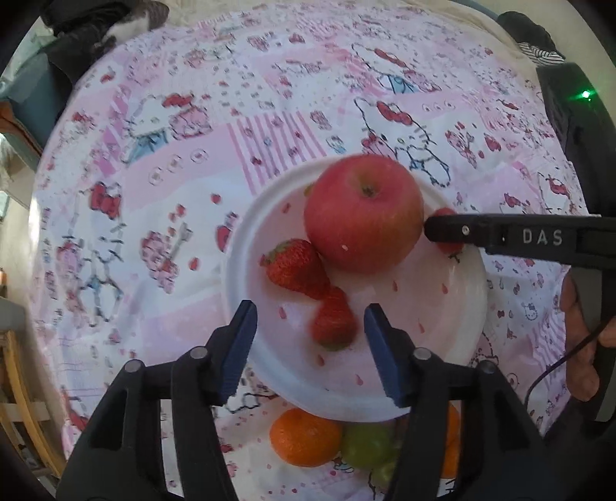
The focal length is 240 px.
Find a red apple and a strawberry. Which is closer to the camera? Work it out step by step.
Red apple: at (364, 205), depth ≈ 12.6 cm
Strawberry: at (293, 266), depth ≈ 14.8 cm
Depths: 12.6 < 14.8
Answer: red apple
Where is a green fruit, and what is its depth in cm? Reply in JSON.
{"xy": [366, 442], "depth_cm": 9.9}
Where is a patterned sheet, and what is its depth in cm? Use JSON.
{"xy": [165, 141], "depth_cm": 19.0}
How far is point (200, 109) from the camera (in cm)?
21.2
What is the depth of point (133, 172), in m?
0.175
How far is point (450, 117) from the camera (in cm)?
23.5
